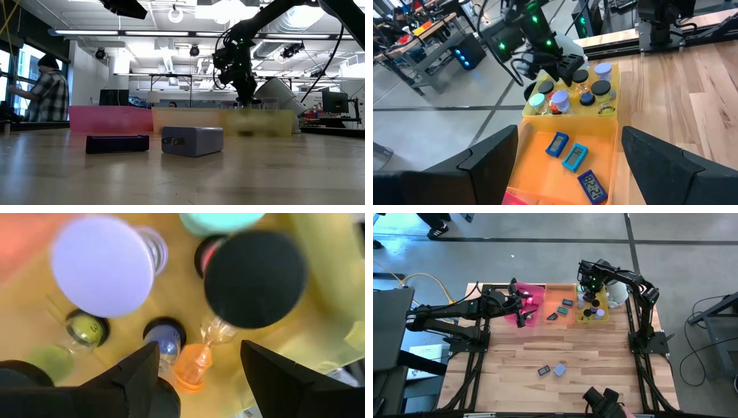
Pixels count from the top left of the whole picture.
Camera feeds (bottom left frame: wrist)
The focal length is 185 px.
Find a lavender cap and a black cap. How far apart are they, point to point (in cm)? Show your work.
Lavender cap: pixel (102, 267), depth ≈ 7.5 cm
Black cap: pixel (255, 277), depth ≈ 7.9 cm
Gap across the image ≈ 6.4 cm
Depth gap = 7.9 - 7.5 = 0.4 cm
Distance = √(gap across the image² + depth gap²) = √(6.4² + 0.4²) = 6.4 cm
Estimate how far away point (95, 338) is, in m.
0.179
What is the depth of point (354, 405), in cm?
4.3
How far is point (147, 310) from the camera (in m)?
0.192
